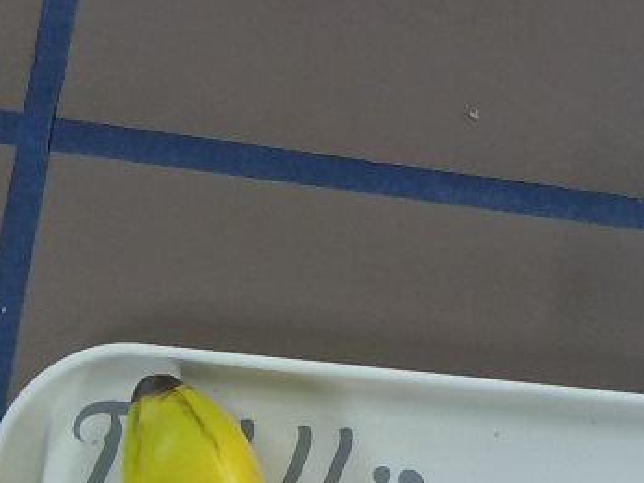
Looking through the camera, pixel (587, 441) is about 25.1 cm away.
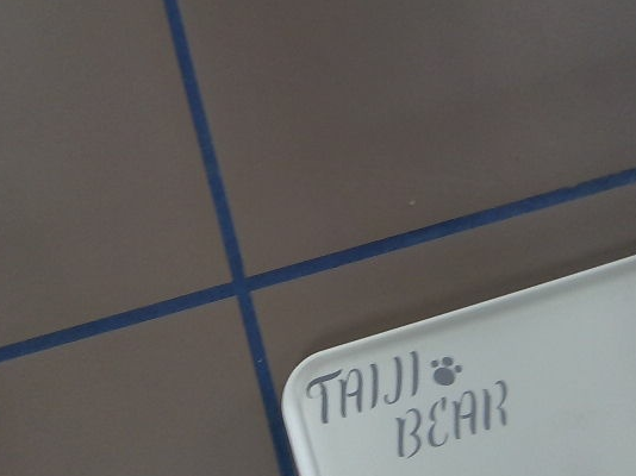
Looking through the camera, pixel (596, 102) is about 38.8 cm away.
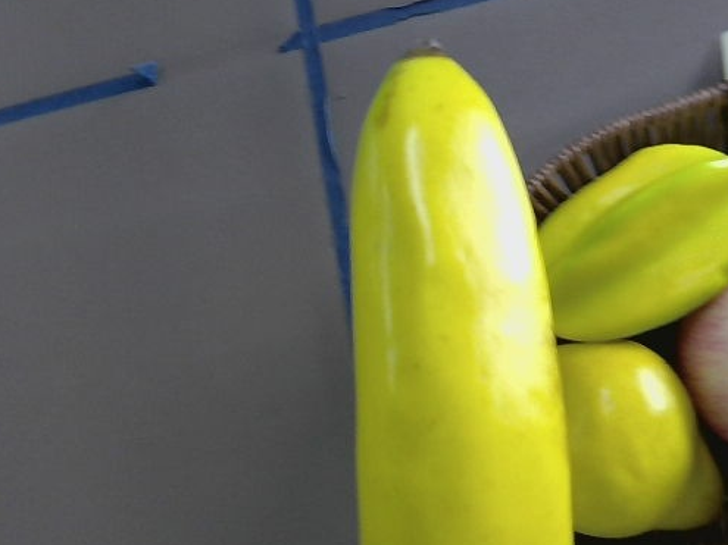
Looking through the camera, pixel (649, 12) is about 33.7 cm away.
